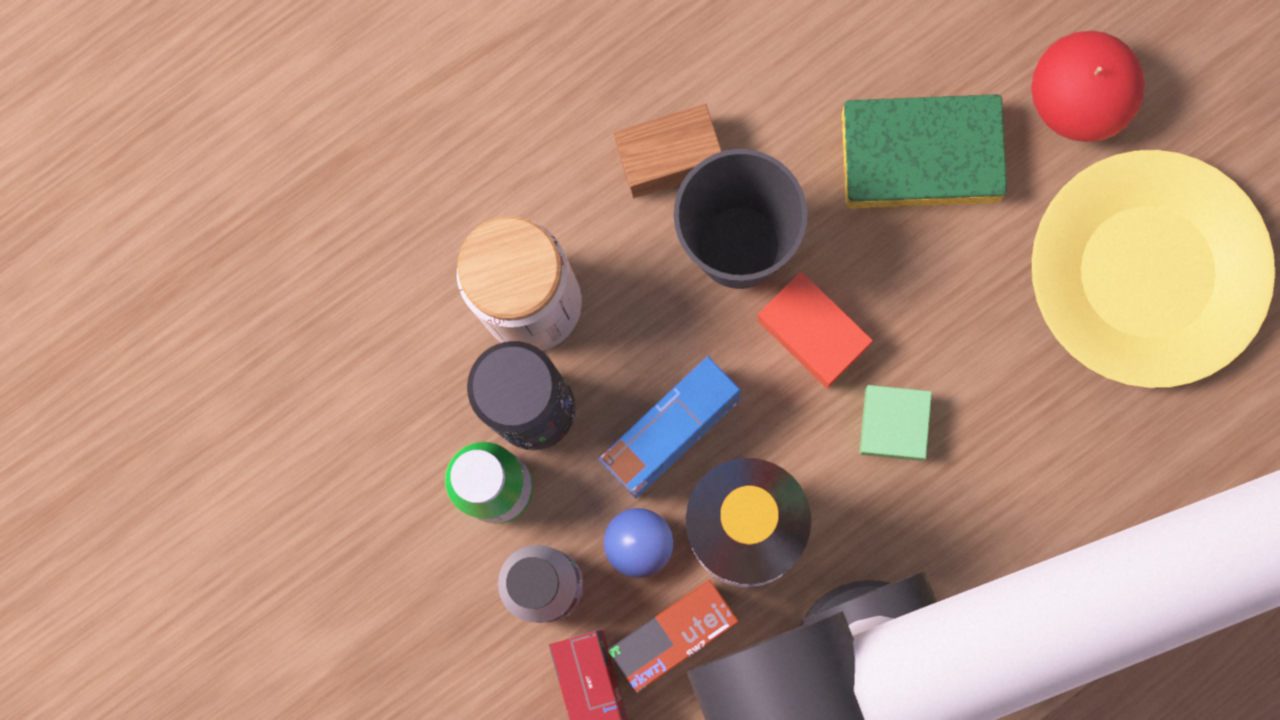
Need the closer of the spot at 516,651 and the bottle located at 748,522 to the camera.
bottle located at 748,522
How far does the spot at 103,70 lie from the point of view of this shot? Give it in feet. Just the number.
4.5
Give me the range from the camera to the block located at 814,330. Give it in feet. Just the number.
4.2
